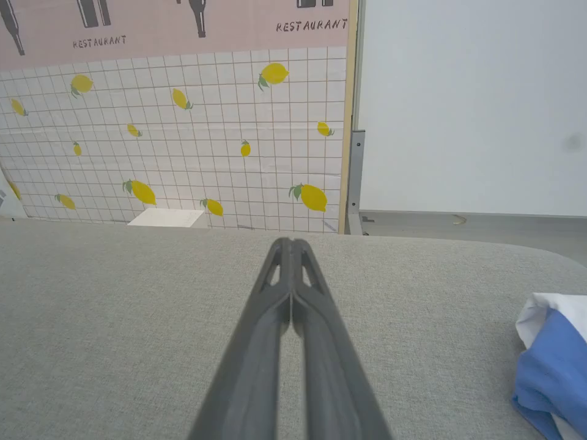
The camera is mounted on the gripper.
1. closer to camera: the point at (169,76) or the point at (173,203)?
the point at (169,76)
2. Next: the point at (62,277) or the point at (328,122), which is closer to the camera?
the point at (62,277)
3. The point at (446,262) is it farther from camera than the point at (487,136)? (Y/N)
N
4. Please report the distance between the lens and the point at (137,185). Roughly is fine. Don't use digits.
forty inches
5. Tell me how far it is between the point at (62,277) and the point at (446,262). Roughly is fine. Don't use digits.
nineteen inches
